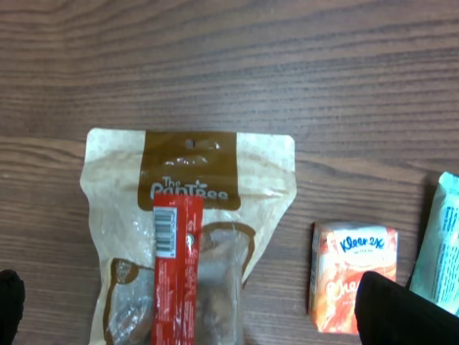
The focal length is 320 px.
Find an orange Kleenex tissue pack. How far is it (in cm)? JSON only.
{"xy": [355, 246], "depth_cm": 21.7}
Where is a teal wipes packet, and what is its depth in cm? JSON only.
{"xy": [455, 273], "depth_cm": 21.7}
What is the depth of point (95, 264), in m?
0.248
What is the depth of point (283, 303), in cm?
24.6
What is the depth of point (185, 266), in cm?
20.7
